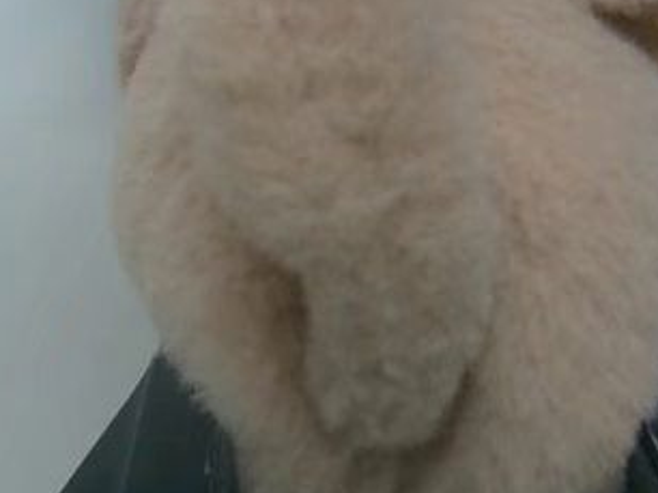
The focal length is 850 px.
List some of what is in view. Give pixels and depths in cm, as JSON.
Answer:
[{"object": "plush toy", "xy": [409, 220], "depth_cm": 6.1}]

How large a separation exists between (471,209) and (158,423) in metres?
0.029

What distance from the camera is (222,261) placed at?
0.213 feet

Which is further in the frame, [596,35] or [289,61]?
[596,35]

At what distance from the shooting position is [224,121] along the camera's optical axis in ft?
0.198

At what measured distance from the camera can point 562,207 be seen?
68 mm

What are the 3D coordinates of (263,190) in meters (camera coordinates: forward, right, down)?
(0.060, -0.005, -0.004)

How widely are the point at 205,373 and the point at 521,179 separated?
0.030 metres

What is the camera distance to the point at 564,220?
6.8 centimetres

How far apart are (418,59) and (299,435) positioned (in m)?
0.030

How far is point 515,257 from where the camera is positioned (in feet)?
0.219

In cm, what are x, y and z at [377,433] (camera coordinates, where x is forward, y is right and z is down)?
(6.6, 0.4, 1.4)

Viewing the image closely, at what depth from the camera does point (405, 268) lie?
0.061 m

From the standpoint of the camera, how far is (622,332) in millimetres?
66

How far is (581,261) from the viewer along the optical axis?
0.067m
